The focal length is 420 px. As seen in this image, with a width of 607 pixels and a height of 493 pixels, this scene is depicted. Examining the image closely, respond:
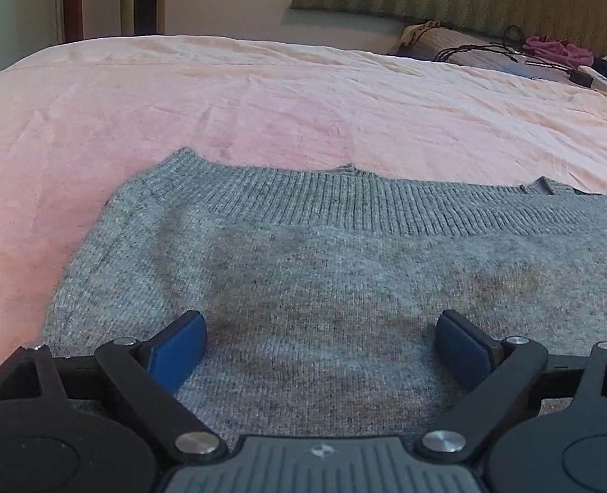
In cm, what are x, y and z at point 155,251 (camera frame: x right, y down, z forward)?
(-6.2, 0.3, 16.9)

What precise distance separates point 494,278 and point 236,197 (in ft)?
0.42

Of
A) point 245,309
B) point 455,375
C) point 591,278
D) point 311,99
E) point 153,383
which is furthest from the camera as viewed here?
point 311,99

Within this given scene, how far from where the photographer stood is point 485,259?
17.8 cm

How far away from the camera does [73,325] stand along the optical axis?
0.418ft

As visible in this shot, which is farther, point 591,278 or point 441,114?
point 441,114

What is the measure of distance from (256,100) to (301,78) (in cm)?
9.4

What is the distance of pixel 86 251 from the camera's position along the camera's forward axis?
153mm

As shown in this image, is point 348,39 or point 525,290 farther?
point 348,39

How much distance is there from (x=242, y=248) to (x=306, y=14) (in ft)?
4.22

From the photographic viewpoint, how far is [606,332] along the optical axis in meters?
0.15

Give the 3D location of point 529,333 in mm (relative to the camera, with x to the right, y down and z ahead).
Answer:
(89, 36, 146)

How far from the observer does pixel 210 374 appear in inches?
5.08

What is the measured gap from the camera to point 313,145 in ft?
1.01

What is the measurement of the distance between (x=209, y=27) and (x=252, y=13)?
149mm

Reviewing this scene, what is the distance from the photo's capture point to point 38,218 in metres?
0.20

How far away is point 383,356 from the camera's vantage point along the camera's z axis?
137 millimetres

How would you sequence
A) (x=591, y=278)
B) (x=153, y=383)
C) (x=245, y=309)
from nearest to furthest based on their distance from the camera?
(x=153, y=383), (x=245, y=309), (x=591, y=278)

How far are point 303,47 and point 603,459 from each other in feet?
2.06

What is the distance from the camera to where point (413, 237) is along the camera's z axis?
191mm

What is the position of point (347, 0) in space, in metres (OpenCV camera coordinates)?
(0.135, -0.785, 1.176)

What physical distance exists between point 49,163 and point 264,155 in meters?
0.15

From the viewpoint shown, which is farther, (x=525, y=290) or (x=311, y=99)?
(x=311, y=99)
